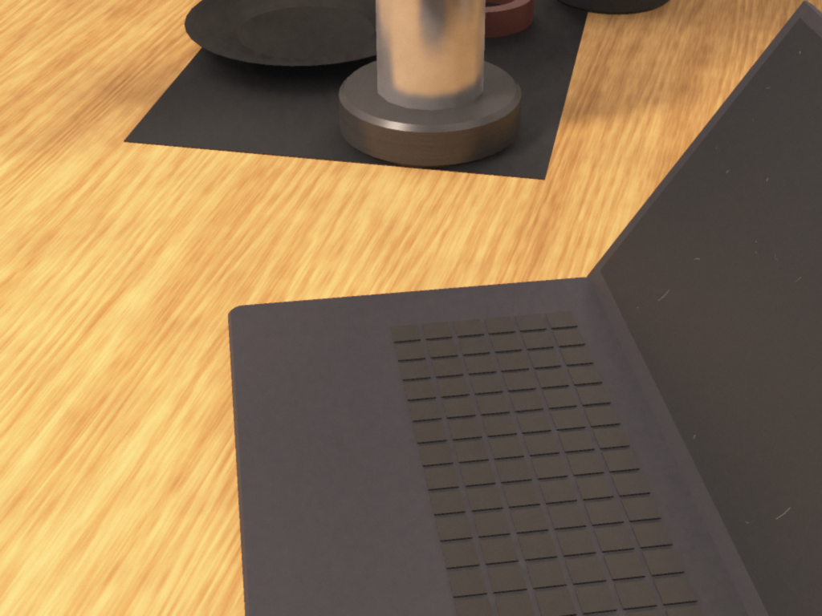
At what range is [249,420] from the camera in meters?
0.75

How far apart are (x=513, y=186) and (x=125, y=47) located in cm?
41.7

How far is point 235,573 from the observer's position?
2.192ft

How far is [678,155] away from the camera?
103.4cm

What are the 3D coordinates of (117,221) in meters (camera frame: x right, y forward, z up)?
(-0.204, 0.955, 0.060)

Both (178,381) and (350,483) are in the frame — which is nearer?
(350,483)

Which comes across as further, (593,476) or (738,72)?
(738,72)

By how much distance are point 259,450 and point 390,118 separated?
35.9 cm

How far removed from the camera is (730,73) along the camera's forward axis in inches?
45.61

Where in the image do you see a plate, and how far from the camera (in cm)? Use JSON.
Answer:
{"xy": [285, 30], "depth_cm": 122.9}

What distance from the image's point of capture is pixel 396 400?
0.76 metres

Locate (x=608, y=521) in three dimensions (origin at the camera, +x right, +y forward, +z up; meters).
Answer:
(0.097, 0.678, -0.106)

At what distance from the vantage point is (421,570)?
652mm

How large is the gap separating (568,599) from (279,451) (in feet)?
0.59

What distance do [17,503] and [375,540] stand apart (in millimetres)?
192

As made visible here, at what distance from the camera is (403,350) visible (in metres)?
0.80

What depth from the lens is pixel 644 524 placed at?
0.68 m
